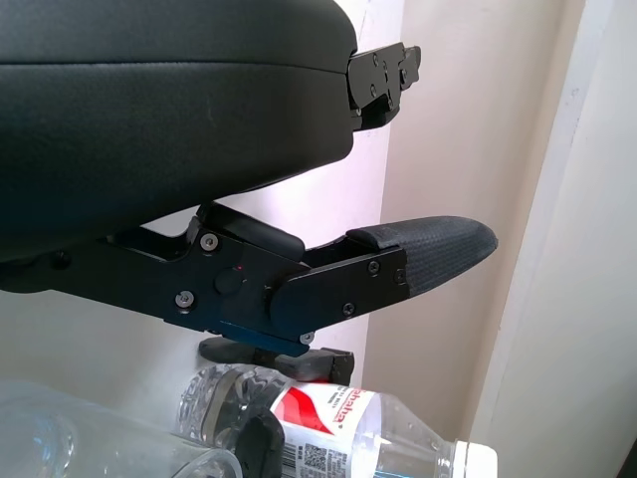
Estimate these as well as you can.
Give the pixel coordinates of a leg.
No leg visible

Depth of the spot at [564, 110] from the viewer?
44.3 cm

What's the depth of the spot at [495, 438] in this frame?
68.9 cm

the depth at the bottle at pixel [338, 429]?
18.2 cm

